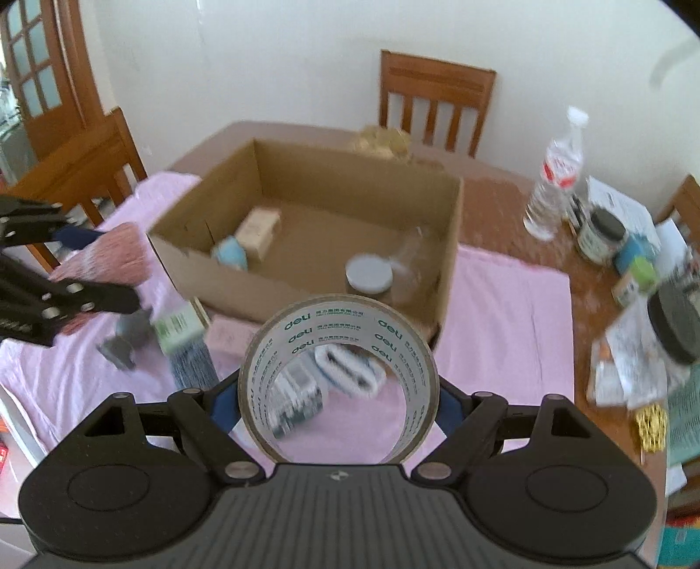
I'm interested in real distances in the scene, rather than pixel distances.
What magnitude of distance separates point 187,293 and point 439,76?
100.4cm

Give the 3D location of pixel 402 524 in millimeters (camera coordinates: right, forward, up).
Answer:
(10, 42, -35)

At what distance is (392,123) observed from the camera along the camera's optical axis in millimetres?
1024

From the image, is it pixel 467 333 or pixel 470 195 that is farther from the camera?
pixel 470 195

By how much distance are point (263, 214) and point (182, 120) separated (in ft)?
4.540

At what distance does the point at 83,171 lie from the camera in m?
0.543

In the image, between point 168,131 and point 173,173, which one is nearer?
point 173,173

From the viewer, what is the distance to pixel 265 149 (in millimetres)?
402

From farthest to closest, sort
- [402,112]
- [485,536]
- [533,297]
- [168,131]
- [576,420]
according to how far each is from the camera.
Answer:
[168,131]
[402,112]
[533,297]
[576,420]
[485,536]

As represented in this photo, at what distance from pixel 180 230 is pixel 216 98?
4.099 feet

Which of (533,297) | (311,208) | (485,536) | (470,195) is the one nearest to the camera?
(485,536)

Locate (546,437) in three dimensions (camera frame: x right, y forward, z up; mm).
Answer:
(49, 60, -33)

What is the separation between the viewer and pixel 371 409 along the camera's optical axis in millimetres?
287

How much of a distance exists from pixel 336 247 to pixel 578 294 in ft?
1.169

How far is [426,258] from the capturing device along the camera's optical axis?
34.6cm

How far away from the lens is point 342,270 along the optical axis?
38.8cm

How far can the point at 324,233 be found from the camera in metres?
0.426

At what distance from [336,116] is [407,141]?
0.742m

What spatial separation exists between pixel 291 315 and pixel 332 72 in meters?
1.187

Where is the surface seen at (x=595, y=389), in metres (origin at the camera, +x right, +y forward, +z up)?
(0.291, 0.273, -0.102)

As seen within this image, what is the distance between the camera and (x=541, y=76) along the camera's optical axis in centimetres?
71.8

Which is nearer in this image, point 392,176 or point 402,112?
point 392,176

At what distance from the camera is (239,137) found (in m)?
0.644
